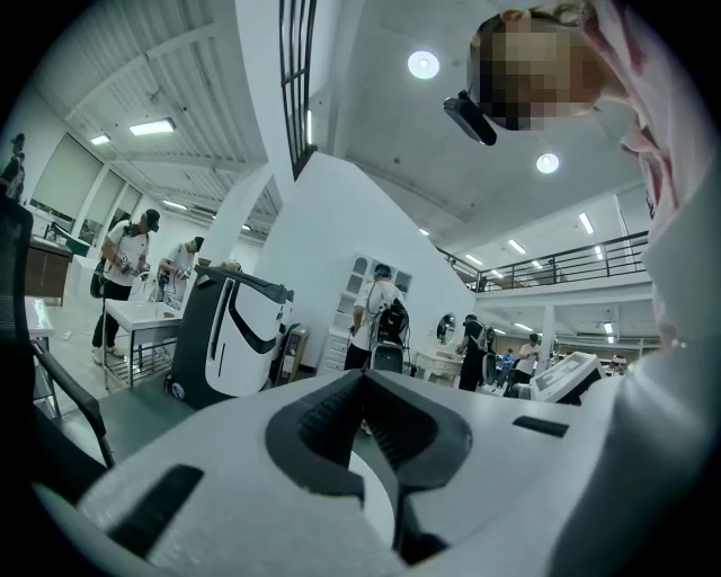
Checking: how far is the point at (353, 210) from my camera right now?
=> Close to 2.59 m.
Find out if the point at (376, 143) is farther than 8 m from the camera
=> Nope.
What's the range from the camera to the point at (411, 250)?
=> Roughly 2.73 m from the viewpoint.
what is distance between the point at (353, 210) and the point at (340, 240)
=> About 0.58 m, straight-line.
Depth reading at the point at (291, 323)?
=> About 2.18 m from the camera.
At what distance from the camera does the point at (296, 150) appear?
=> Around 2.29 m.
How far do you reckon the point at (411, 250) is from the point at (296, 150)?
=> It comes to 2.57 m.
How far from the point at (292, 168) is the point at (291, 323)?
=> ~2.34 m
